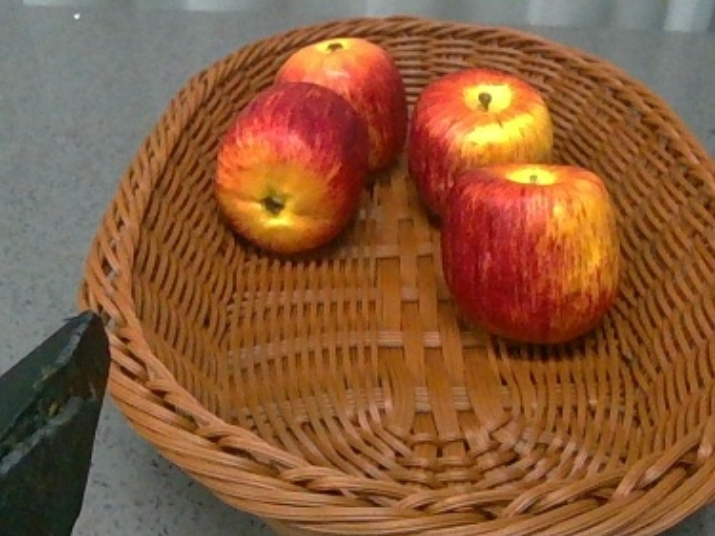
Would moving the apple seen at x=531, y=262 left or right bring it to the horizontal centre of the image?
left
Does the apple measure over 0.1 meters across?
no
